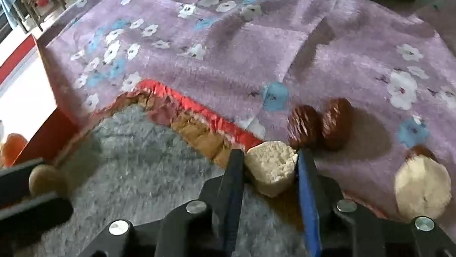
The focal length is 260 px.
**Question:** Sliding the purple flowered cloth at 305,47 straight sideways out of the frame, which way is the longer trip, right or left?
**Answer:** left

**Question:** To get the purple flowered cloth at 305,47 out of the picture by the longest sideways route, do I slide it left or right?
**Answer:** left

